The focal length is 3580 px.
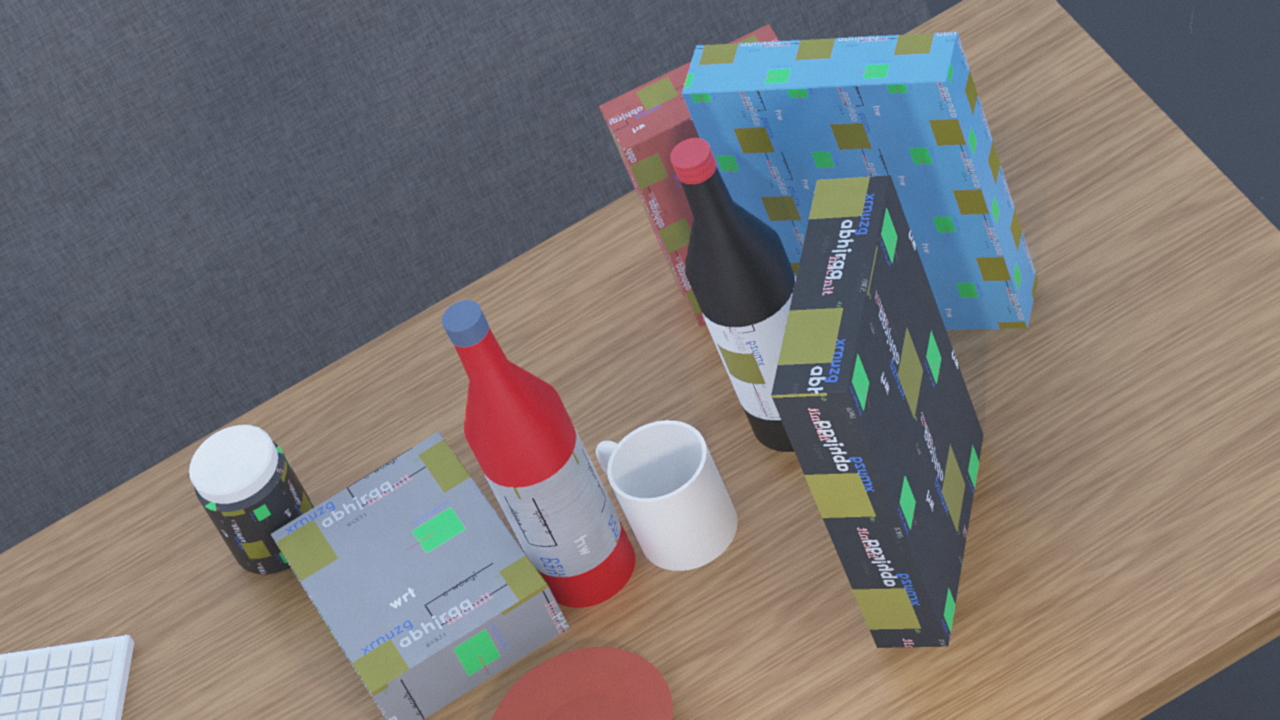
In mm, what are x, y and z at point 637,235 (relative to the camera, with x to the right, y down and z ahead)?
(-2, -104, 2993)

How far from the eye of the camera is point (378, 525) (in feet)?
9.134

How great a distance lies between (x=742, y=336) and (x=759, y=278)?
0.188 ft

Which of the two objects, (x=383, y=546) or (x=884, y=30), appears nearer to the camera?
(x=383, y=546)

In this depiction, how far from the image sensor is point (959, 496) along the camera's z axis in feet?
8.737

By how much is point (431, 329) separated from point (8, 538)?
0.643 meters

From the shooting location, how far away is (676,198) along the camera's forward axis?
110.31 inches

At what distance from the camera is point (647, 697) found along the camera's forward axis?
104.47 inches

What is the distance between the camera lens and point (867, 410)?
2.449 metres

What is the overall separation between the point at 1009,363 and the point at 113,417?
1000 millimetres

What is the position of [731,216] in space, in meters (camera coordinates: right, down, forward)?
(0.067, -0.106, 2.631)

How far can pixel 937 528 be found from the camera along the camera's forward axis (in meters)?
2.602

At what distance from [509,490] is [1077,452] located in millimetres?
431

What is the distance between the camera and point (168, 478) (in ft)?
9.747

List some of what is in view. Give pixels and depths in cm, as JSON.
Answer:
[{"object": "box", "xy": [879, 412], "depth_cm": 247.6}]

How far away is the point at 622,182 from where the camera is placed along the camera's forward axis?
137.47 inches

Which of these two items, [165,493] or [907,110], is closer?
[907,110]

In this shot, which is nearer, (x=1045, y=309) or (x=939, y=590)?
(x=939, y=590)
